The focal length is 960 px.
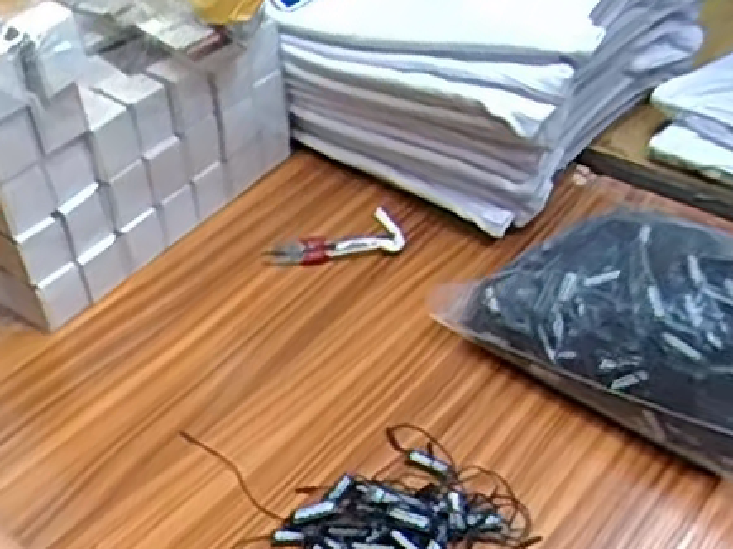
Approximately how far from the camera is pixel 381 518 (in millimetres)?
548

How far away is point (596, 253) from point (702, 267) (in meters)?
0.065

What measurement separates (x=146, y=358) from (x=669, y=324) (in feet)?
1.138

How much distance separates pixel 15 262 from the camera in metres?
0.658

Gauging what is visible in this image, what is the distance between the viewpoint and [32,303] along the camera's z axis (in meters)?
0.685

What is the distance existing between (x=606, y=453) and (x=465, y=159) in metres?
0.241

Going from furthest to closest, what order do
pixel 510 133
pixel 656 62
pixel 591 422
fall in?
pixel 656 62 → pixel 510 133 → pixel 591 422

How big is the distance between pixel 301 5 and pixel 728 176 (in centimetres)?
36.0

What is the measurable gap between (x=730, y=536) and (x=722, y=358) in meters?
0.102

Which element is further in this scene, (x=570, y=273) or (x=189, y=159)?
(x=189, y=159)

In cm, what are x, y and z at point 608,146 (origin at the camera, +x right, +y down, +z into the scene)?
(20.2, -10.7, 82.8)

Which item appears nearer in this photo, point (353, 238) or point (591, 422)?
point (591, 422)

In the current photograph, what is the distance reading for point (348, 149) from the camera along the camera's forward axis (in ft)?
2.661

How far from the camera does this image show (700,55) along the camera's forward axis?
2.879 feet

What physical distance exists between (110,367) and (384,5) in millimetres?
381

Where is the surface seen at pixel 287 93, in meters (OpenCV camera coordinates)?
(-0.068, -0.154, 0.819)

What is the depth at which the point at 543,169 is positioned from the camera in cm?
70.8

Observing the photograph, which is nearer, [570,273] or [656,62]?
[570,273]

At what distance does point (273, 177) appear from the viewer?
83.8 cm

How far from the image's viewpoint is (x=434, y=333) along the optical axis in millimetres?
669

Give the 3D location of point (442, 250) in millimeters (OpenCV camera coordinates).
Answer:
(58, -18, 744)

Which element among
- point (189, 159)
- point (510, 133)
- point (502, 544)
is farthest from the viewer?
point (189, 159)

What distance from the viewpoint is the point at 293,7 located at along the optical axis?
0.789 metres
